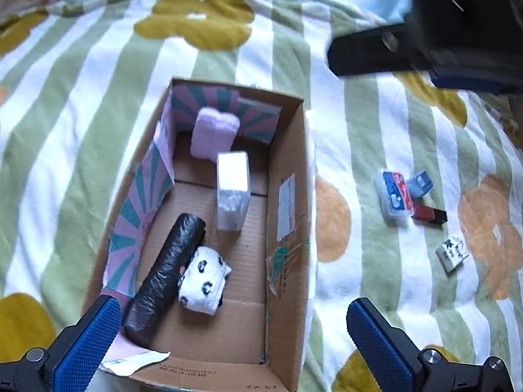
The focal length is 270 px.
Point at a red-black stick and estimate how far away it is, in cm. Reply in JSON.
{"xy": [429, 216], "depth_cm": 36.2}
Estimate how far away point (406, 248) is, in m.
0.35
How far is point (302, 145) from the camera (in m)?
0.27
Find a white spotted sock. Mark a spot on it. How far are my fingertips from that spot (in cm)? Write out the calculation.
Where the fingertips would meet: at (234, 293), depth ≈ 13.1 cm
White spotted sock: at (203, 280), depth ≈ 25.7 cm
Ahead = object depth − fingertip depth = 25.7 − 13.1 = 12.6 cm
Right of the fingertips ≈ -3.0 cm
Down from the fingertips ≈ 2.1 cm
Straight-line distance = √(ahead² + right² + down²) = √(12.6² + (-3.0)² + 2.1²) = 13.1 cm
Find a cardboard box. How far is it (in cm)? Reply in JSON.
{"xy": [289, 226], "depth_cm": 25.5}
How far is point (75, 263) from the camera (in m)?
0.28
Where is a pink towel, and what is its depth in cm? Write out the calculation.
Position in the image: (213, 139)
Edges: (193, 129), (233, 141)
Span in the image = √((233 − 193)² + (141 − 129)²) = 42 px
Actual span ≈ 5.0 cm
Distance = focal length × actual span / span in the image = 270 × 5.0 / 42 = 32.1 cm
